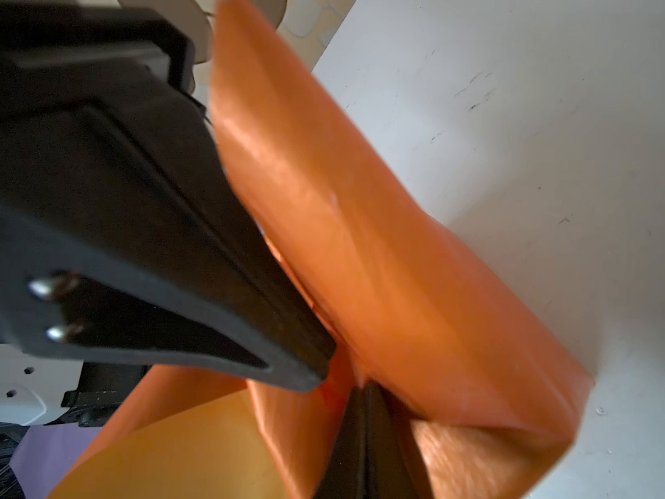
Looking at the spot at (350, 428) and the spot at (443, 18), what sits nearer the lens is the spot at (350, 428).
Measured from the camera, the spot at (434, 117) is 26.9 cm away.
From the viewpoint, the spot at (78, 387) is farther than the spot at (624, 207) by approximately 15.9 cm.
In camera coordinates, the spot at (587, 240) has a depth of 16.2 cm.
